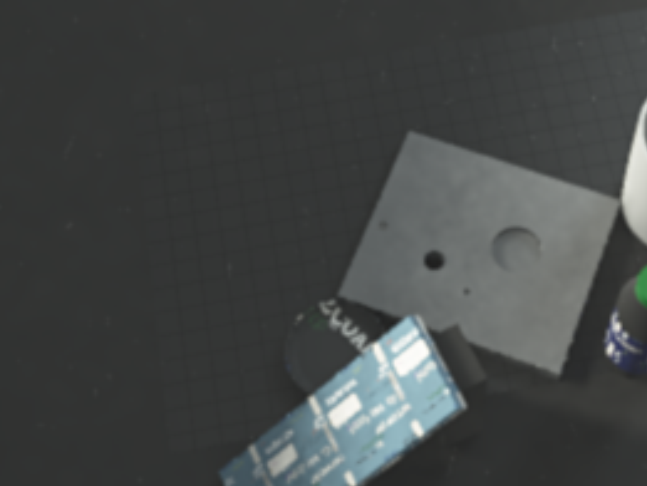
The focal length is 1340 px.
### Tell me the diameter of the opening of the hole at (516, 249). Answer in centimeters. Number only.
4.0

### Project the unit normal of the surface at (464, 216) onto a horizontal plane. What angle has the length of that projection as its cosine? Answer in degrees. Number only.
90

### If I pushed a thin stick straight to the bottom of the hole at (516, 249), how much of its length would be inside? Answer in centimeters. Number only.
0.7

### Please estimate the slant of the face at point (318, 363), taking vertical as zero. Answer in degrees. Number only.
90

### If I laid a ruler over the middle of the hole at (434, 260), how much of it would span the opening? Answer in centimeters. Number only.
1.7

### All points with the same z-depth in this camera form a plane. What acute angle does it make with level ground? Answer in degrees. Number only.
24

